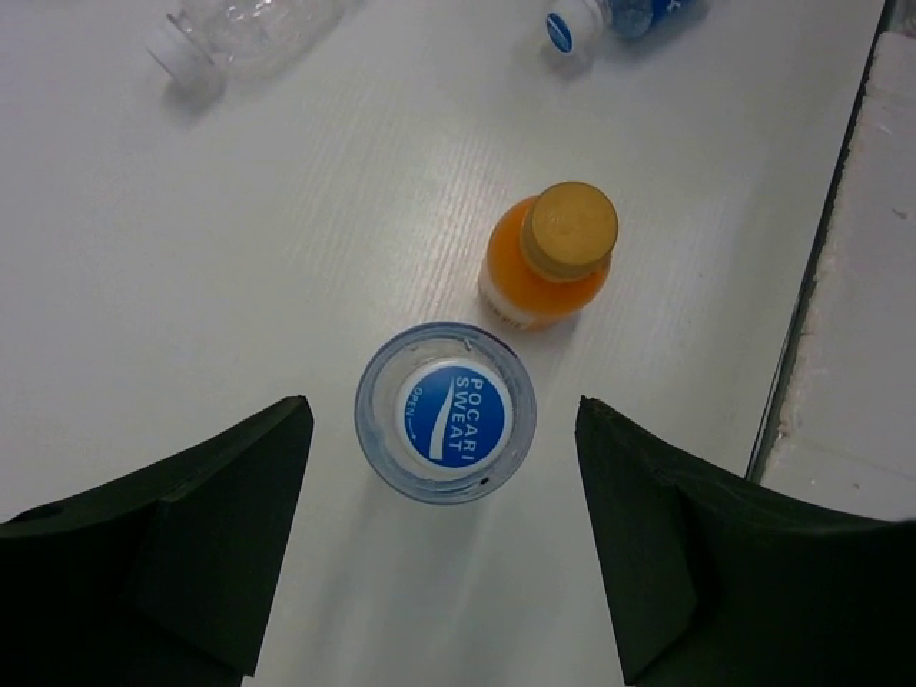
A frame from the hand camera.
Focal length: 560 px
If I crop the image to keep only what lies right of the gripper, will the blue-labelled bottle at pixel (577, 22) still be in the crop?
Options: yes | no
yes

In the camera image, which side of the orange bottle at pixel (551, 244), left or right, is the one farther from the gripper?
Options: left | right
right

